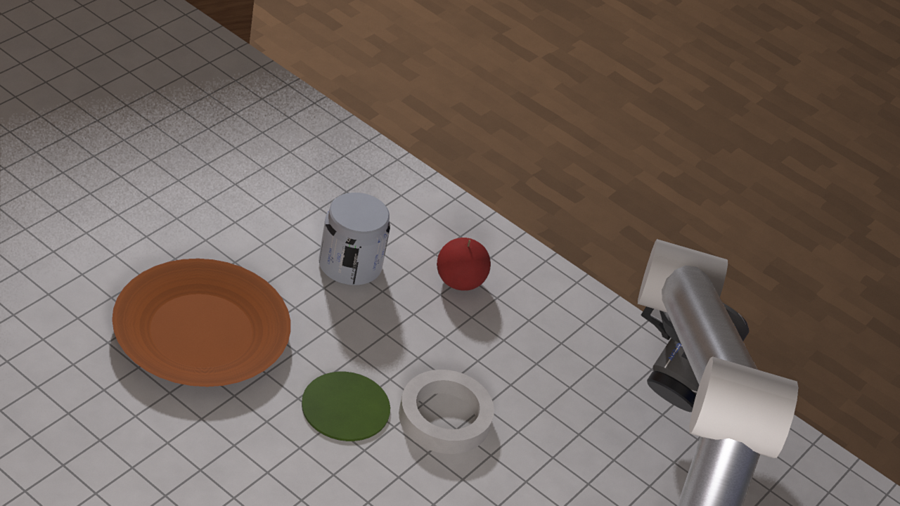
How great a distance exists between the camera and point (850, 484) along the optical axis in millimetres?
1970

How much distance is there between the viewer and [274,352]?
1940 millimetres

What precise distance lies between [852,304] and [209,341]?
1736 mm

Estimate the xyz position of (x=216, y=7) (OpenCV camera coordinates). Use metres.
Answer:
(-0.453, -0.477, 3.173)

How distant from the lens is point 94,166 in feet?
7.052

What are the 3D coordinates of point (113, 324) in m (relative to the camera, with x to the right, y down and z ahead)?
(-0.396, 0.084, 1.924)

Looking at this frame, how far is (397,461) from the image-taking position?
1875 mm

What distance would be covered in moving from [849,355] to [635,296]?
431mm

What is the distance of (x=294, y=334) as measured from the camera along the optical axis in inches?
78.40

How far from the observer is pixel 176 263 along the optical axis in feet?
6.614

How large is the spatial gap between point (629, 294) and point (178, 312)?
140.3 centimetres

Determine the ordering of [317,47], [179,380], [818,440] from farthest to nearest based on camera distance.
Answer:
[317,47]
[818,440]
[179,380]

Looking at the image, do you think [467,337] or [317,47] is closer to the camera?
[467,337]

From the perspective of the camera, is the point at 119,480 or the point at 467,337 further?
the point at 467,337

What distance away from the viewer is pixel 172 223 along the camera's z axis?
2096 millimetres

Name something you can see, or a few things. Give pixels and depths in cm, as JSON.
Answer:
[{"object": "jar", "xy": [354, 239], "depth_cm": 201.3}]

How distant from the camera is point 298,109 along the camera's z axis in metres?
2.308

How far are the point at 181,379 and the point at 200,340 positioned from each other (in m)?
0.082
